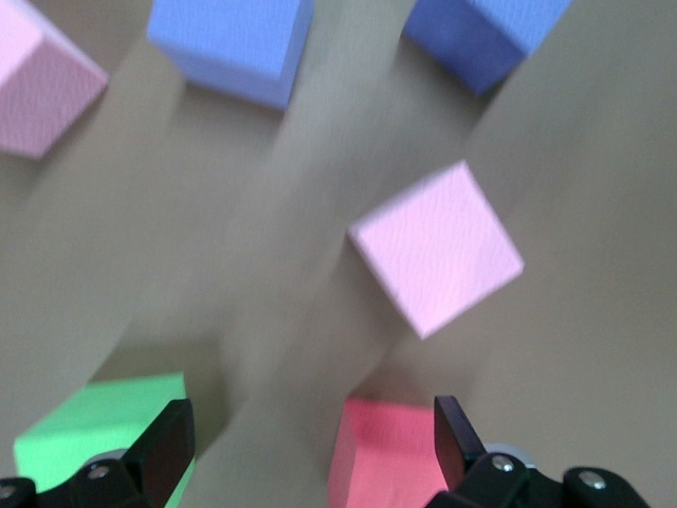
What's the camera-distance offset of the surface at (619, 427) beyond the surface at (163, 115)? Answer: approx. 4.6 centimeters
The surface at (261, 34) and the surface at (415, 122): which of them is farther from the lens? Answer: the surface at (415, 122)
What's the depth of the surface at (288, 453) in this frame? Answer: approx. 26.3 centimeters
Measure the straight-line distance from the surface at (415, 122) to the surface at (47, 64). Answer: approx. 19.0 centimeters
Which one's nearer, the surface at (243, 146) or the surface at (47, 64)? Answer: the surface at (47, 64)
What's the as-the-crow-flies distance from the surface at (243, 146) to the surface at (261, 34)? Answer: approx. 7.2 centimeters
